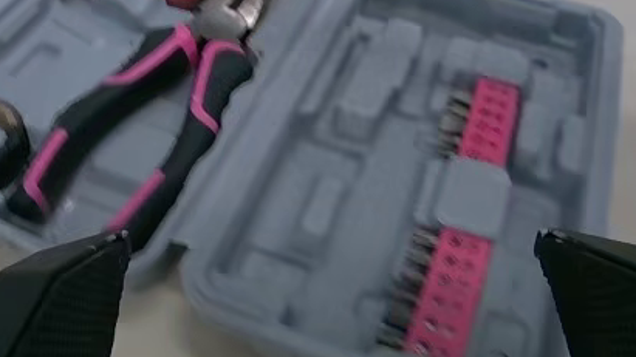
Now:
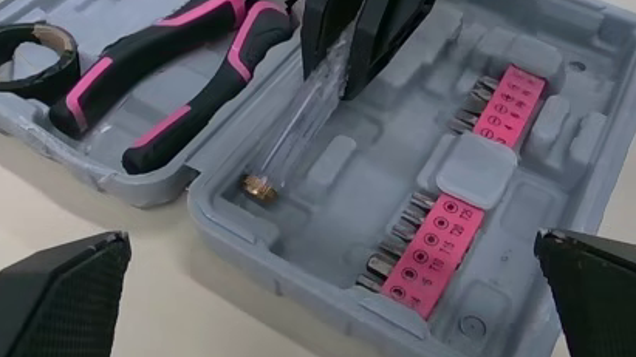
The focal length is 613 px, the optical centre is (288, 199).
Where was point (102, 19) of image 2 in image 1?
[43, 81]
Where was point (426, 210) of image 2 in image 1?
[431, 249]
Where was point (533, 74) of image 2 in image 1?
[504, 84]
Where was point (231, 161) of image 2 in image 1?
[219, 227]
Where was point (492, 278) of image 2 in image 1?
[507, 307]
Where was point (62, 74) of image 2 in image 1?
[13, 155]
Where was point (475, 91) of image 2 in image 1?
[450, 108]
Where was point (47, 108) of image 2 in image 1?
[1, 196]
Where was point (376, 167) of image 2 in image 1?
[369, 207]
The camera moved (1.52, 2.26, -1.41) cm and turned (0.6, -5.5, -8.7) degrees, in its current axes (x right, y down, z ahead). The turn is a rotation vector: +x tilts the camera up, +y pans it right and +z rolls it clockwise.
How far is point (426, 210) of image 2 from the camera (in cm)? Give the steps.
Same point in image 1: (431, 249)
Lens distortion: small
Corrected for the turn = (431, 249) rotated by (-0.6, 5.5, 8.7) degrees = (485, 283)
Parallax in y = 283 - 210 = 73 px
Pixels from centre = 283 - 199 = 84 px
Depth = (focal length * move down - pixels from centre * move ahead) / parallax = (613 * 2.26 - 84 * (-1.41)) / 73 = (1385.38 - (-118.44)) / 73 = 1503.82 / 73 = 20.6 cm
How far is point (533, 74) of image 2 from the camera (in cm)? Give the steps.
Same point in image 1: (504, 84)
Lens distortion: small
Corrected for the turn = (504, 84) rotated by (-0.6, 5.5, 8.7) degrees = (587, 126)
Parallax in x = 587 - 533 = 54 px
Pixels from centre = 587 - 288 = 299 px
Depth = (focal length * move right - pixels from centre * move ahead) / parallax = (613 * 1.52 - 299 * (-1.41)) / 54 = (931.76 - (-421.59)) / 54 = 1353.35 / 54 = 25.1 cm
